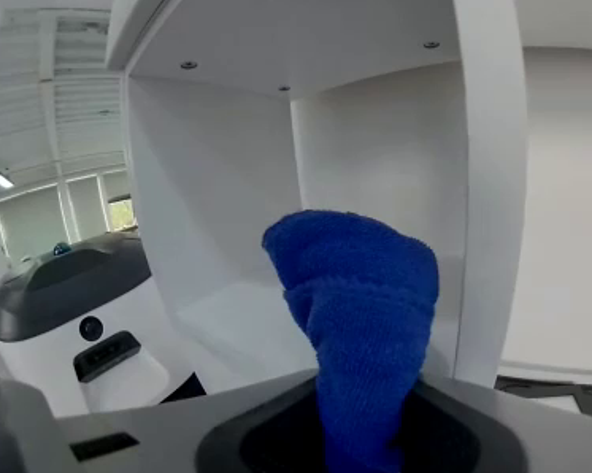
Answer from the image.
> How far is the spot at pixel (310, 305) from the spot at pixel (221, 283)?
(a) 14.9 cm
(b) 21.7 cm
b
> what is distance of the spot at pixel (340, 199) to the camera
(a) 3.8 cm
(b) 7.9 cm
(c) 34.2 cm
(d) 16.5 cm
c
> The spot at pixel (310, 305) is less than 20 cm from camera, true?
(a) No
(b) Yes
b
